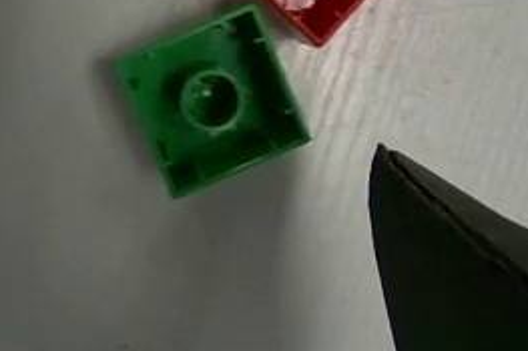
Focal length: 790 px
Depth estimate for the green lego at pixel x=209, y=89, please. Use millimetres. 164mm
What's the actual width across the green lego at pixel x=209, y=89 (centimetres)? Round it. 3cm
